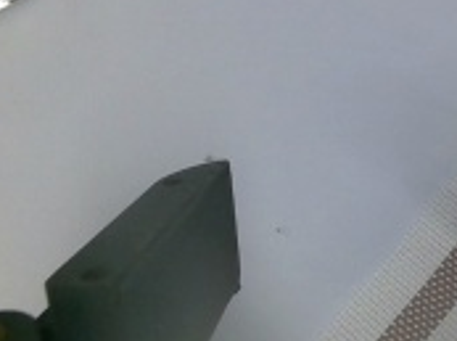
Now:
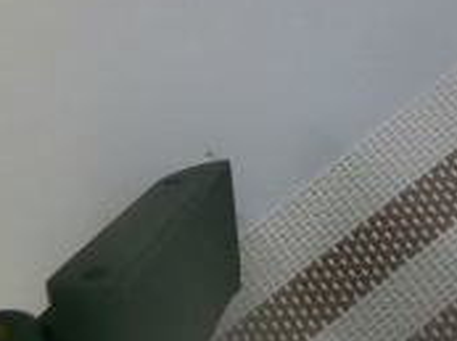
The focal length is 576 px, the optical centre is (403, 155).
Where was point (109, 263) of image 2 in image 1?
on the gripper
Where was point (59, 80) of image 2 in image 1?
out of view
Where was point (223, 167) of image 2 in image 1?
on the gripper
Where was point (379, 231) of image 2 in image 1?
out of view
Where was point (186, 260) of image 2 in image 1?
on the gripper
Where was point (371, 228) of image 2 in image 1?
out of view
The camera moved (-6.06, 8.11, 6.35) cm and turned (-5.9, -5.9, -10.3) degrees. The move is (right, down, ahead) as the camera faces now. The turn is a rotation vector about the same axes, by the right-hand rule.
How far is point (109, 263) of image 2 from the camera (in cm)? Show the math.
In image 1: it moves with the camera, so can't triangulate
Depth ≈ 6.7 cm
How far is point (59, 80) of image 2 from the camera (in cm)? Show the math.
In image 1: out of view, so can't triangulate
Depth ≈ 13.9 cm
